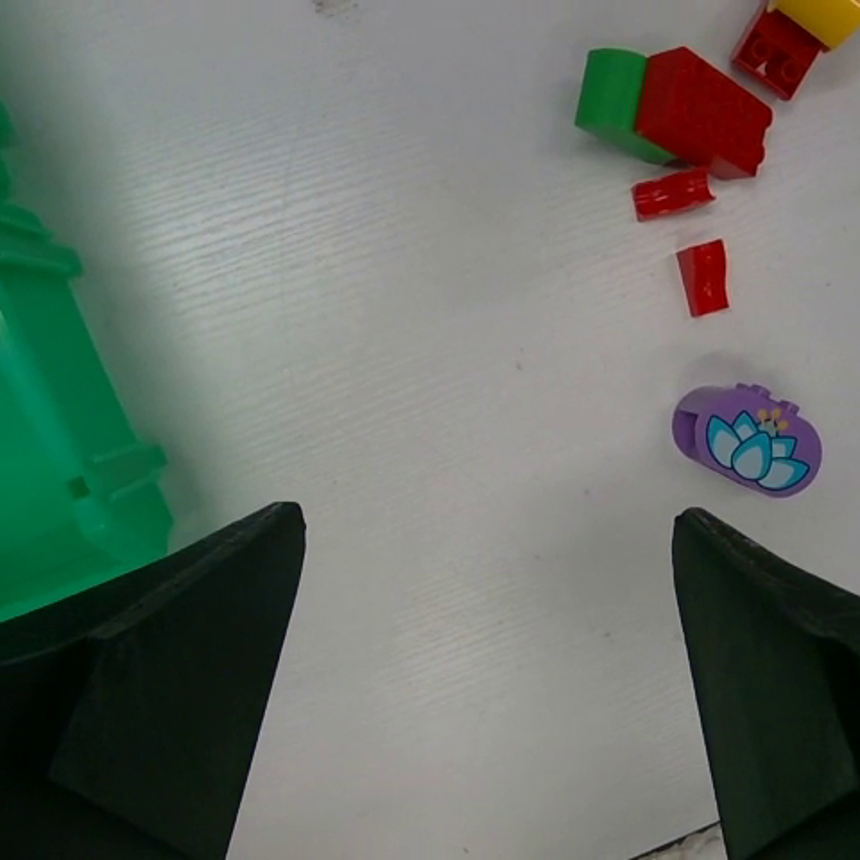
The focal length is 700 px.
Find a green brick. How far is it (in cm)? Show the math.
Location: (613, 76)
Edge pixels: (599, 50), (627, 152)
Apparent span = sqrt((627 - 599)^2 + (152 - 50)^2) = 106 px
True span ≈ 4.2 cm
Distance from the camera = focal length * true span / apparent span = 700 * 4.2 / 106 = 27.7 cm
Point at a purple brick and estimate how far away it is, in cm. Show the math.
Location: (749, 438)
Edge pixels: (682, 401), (818, 469)
Apparent span = sqrt((818 - 682)^2 + (469 - 401)^2) = 152 px
True span ≈ 6.8 cm
Distance from the camera = focal length * true span / apparent span = 700 * 6.8 / 152 = 31.3 cm
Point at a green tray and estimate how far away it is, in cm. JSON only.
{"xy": [27, 491], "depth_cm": 30.3}
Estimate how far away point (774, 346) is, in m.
0.34
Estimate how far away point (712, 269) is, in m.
0.32
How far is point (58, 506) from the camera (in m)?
0.30
